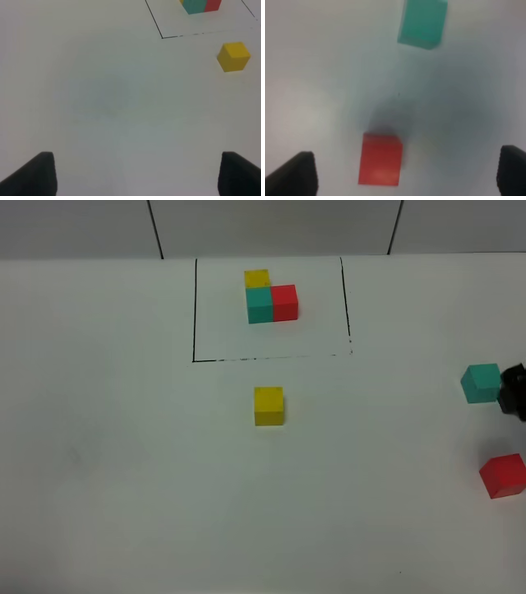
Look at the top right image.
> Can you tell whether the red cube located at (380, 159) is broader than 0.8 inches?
Yes
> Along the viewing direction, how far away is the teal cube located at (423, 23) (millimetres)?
246
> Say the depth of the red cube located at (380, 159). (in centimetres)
24.3
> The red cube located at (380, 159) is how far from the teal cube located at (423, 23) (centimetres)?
13.9
